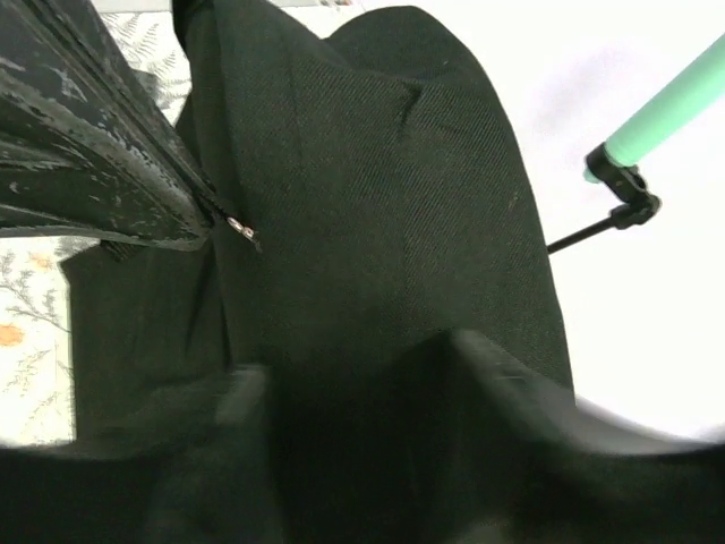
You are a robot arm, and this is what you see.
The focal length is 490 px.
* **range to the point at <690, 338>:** 59.4 centimetres
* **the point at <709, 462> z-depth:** 3.1 centimetres
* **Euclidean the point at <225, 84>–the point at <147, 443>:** 10.1 centimetres
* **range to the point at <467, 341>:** 12.4 centimetres
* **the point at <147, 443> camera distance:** 6.5 centimetres
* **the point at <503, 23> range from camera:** 61.8 centimetres
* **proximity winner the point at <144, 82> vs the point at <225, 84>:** the point at <225, 84>
